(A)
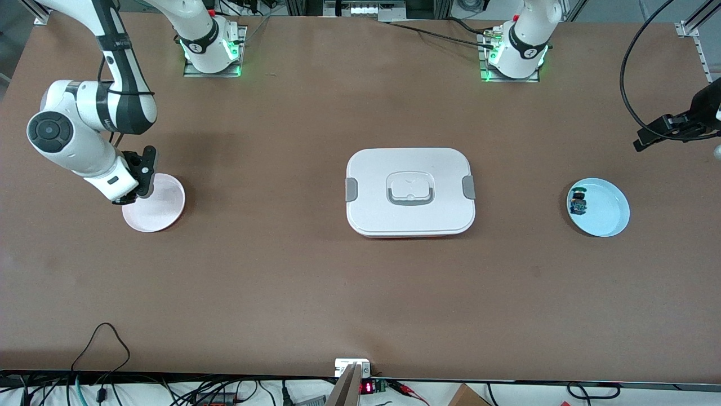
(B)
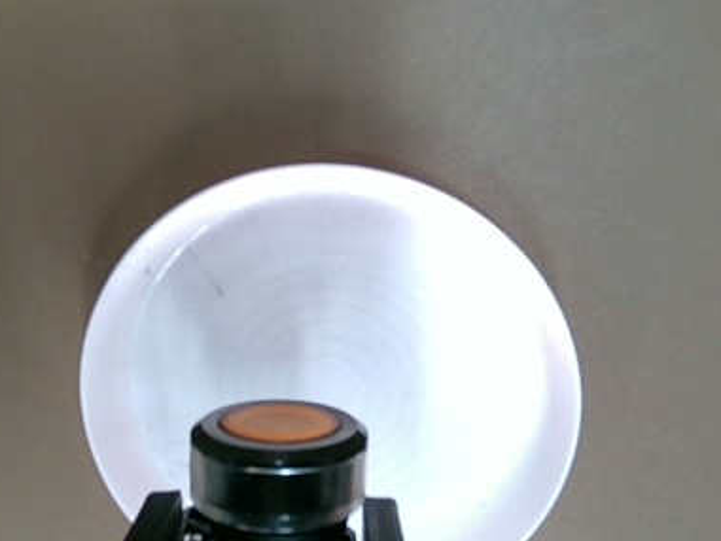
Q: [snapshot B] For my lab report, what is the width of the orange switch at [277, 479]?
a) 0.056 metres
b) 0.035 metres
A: b
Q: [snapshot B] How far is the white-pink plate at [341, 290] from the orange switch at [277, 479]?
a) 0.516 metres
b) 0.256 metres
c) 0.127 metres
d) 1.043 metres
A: c
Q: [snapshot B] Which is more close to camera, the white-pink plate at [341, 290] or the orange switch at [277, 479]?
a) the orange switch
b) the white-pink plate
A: a
